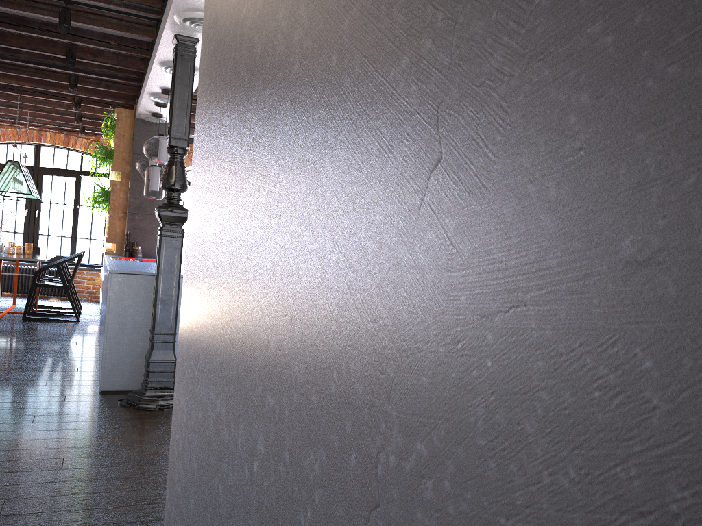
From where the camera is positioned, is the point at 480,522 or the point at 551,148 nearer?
the point at 551,148

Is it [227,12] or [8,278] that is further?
[8,278]

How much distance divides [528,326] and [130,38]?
17.7 ft

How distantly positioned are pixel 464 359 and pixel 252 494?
29.4 inches

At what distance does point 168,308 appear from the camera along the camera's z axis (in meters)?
3.96

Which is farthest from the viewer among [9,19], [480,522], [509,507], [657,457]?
[9,19]

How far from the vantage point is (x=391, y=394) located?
25.1 inches

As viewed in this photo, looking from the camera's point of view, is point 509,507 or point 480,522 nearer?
point 509,507

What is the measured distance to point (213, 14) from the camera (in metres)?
1.99

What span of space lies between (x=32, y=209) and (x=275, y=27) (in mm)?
9816

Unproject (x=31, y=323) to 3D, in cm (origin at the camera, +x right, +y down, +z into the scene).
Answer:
(-360, 64, 686)

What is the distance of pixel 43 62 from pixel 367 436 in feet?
20.4

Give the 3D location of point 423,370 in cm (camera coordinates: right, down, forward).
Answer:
(7, 10, 58)

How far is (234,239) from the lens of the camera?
1.43 metres

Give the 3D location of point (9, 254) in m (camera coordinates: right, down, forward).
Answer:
(-4.10, -0.15, 7.30)

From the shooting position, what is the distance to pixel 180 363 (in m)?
2.13

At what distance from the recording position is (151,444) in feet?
10.5

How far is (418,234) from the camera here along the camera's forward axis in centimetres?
61

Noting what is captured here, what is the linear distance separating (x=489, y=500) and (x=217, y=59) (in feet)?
5.49

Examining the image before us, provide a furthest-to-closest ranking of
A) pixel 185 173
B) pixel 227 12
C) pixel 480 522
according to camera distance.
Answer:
1. pixel 185 173
2. pixel 227 12
3. pixel 480 522

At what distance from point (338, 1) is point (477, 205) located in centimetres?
50

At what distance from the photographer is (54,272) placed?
9.46 m

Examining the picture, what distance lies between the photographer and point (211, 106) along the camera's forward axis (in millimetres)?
1890
